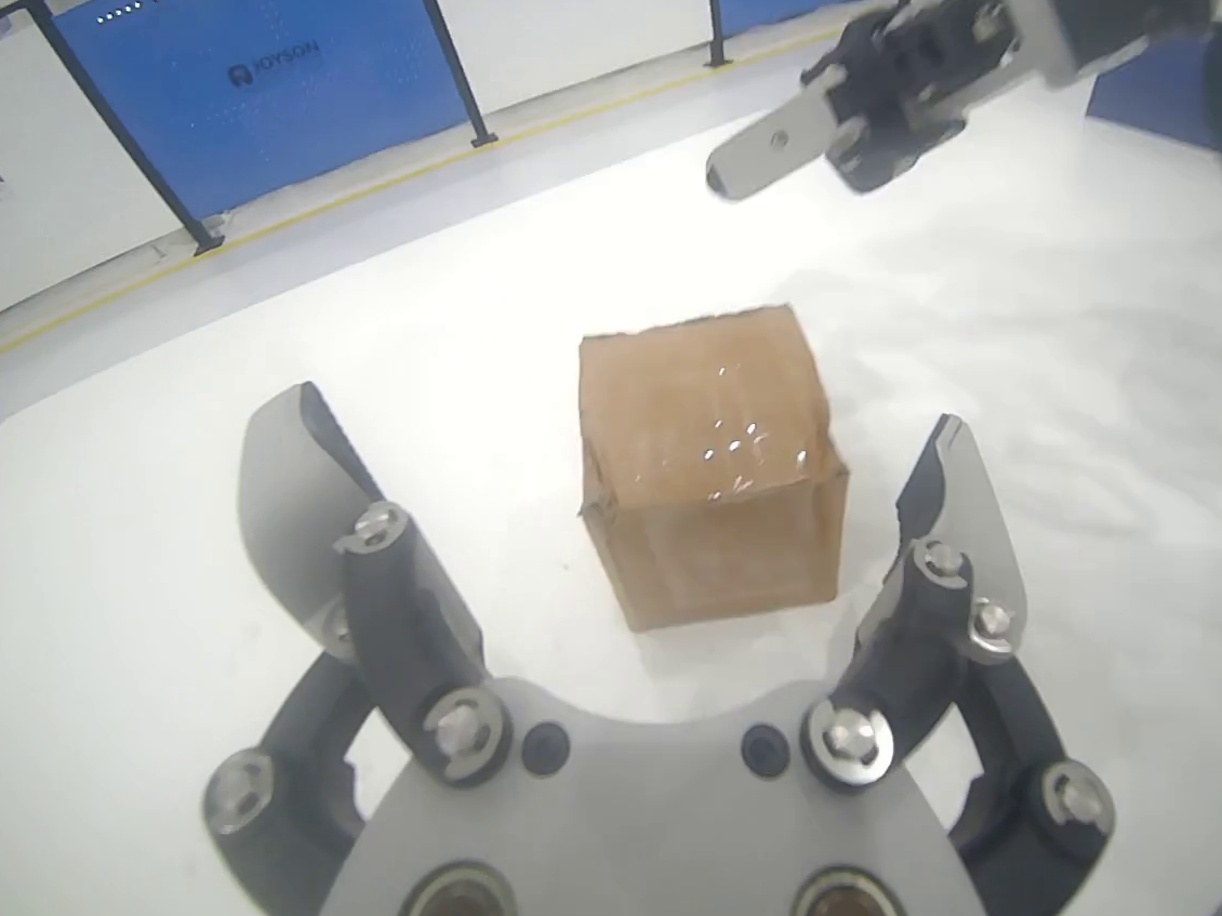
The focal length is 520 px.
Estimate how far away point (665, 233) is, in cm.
42.1
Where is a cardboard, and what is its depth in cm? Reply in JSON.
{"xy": [726, 548], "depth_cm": 15.7}
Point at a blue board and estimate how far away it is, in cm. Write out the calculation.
Pixel: (260, 65)
Edge pixels: (120, 118), (422, 5)
Apparent size = √((422 − 120)² + (118 − 5)²) = 322 px
Actual size ≈ 140.6 cm
Depth = focal length × actual size / apparent size = 520 × 140.6 / 322 = 227.1 cm
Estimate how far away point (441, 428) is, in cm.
30.3
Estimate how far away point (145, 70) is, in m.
1.984
